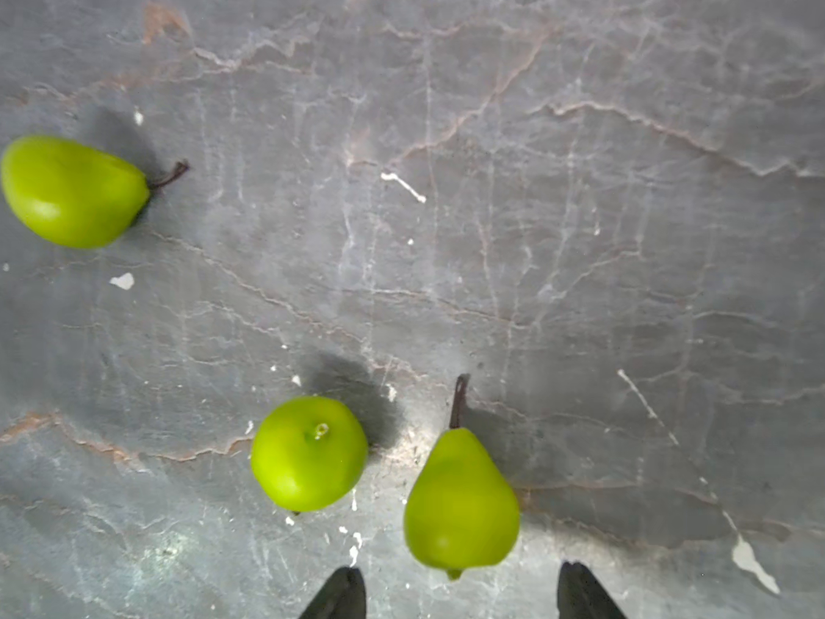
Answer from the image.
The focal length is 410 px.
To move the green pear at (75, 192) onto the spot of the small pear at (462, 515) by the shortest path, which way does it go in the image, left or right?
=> right
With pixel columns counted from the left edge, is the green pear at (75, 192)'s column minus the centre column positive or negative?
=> negative
